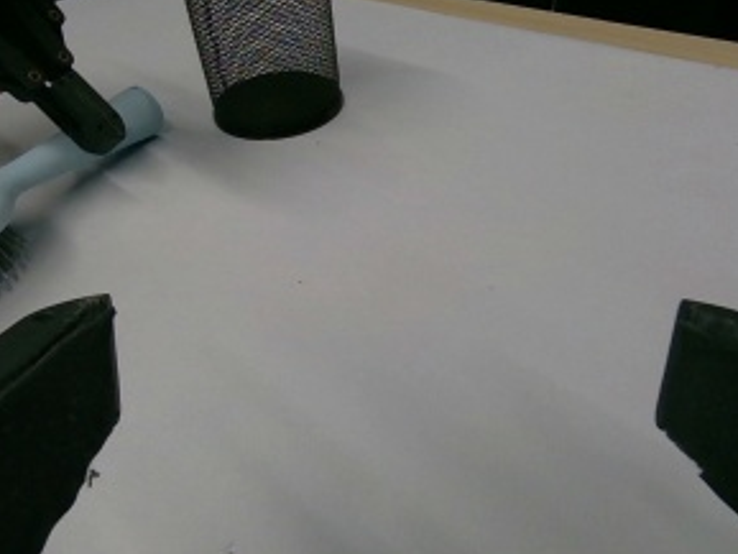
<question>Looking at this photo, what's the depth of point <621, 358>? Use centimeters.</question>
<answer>It's 19.5 centimeters away.</answer>
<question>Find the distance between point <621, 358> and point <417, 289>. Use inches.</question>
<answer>Straight line: 3.0 inches.</answer>
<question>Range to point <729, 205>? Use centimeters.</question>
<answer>24.9 centimeters from the camera.</answer>
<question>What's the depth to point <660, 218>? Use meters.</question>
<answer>Around 0.247 meters.</answer>
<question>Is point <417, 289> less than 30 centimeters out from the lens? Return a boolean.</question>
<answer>True</answer>
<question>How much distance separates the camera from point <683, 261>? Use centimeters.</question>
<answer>Point <683, 261> sits about 22.7 centimeters away.</answer>
